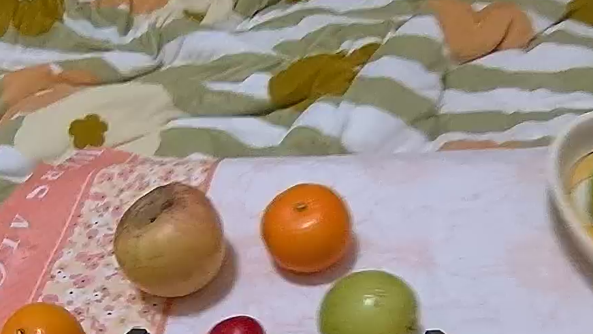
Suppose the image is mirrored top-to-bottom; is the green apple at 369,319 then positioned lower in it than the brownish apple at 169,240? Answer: no
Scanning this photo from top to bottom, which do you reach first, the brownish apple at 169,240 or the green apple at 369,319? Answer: the brownish apple
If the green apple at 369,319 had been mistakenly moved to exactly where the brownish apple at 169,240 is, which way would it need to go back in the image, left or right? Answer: right
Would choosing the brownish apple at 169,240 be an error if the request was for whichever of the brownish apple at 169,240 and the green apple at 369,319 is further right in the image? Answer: yes
